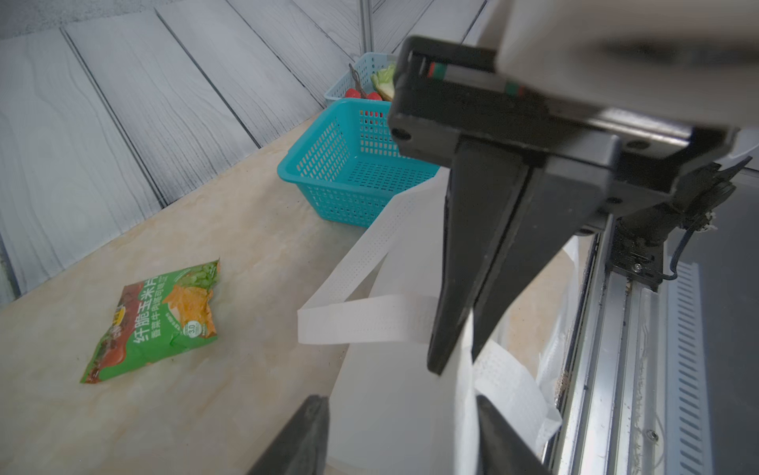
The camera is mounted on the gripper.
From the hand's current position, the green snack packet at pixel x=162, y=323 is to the left.
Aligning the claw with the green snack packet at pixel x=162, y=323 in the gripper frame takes 273 mm left and 128 mm down.
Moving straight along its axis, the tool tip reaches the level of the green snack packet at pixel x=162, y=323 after 187 mm.
